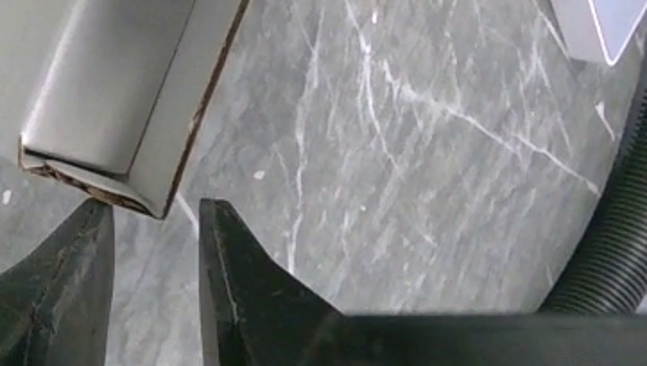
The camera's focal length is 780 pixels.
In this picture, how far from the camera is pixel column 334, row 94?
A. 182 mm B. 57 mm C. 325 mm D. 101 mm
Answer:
C
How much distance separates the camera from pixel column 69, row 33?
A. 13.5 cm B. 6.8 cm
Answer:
A
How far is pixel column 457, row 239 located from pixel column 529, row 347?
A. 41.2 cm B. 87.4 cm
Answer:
A
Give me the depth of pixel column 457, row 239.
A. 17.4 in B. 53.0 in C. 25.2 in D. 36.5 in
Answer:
A
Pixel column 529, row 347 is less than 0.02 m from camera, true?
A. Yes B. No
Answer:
B
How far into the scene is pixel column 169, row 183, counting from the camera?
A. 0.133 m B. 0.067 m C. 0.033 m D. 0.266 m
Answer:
A
